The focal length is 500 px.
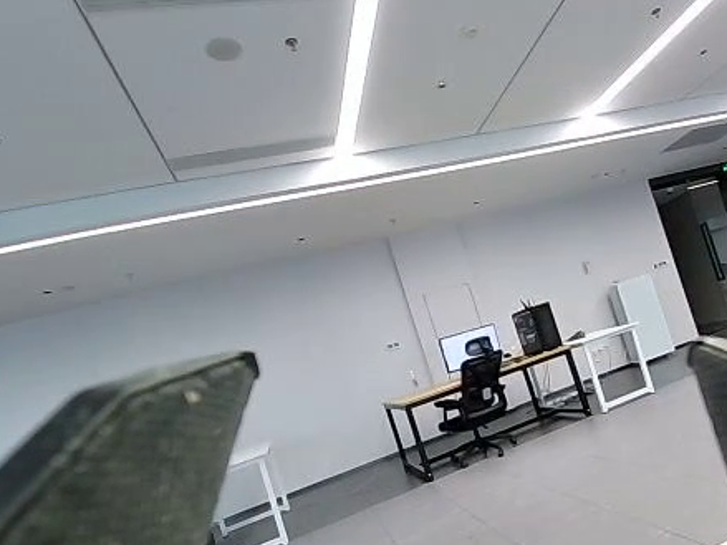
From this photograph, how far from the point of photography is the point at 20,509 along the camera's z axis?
0.171 feet

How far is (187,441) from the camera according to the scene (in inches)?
2.88

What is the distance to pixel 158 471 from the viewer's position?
67mm

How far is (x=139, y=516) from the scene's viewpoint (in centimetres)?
6.3

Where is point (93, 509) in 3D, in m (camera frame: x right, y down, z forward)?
(-0.030, 0.026, 0.058)

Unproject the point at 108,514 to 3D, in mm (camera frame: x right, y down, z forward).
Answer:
(-29, 28, 59)

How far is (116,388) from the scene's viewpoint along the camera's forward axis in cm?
6.9

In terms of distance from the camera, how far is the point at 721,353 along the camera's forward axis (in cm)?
7.5

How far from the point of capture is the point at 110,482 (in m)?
0.060

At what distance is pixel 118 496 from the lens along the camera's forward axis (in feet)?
0.199

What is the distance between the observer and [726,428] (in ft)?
0.236
